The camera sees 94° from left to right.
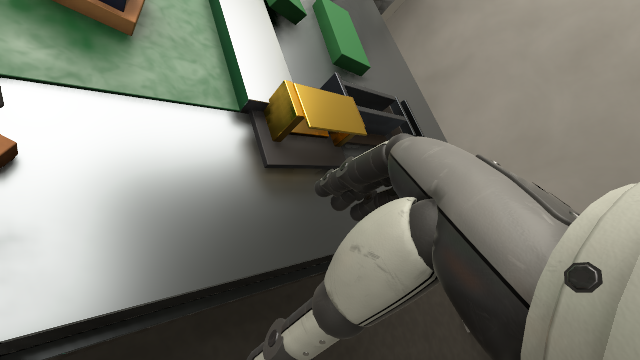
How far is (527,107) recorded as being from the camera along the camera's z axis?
1764mm

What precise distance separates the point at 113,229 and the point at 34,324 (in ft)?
0.365

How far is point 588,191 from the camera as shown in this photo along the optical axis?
1576 mm

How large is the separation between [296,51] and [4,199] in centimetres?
66.8

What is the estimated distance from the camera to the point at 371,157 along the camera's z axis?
12.9 centimetres

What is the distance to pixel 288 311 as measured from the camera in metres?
1.305

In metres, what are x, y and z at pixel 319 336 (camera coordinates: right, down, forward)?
(0.000, 0.049, 0.093)

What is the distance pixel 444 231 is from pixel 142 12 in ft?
2.145

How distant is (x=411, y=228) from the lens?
0.075 meters

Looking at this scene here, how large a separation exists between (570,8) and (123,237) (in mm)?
2248

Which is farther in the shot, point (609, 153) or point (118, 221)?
point (609, 153)

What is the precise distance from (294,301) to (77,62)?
118.5 cm

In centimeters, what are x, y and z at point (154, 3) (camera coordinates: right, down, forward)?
(-30.8, -32.8, 55.9)

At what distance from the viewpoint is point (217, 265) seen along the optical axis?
0.419 m

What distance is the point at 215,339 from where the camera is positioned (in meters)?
1.082

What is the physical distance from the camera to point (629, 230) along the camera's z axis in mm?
37

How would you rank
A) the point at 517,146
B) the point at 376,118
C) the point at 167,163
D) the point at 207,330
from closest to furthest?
the point at 167,163 < the point at 376,118 < the point at 207,330 < the point at 517,146

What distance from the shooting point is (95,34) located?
45.6cm

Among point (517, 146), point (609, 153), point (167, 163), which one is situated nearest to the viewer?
point (167, 163)

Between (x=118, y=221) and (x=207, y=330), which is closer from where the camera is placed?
(x=118, y=221)

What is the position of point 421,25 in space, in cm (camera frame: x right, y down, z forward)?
(75.5, -115.0, 223.7)

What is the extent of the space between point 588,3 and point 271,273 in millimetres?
2108

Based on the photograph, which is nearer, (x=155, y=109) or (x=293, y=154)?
(x=155, y=109)
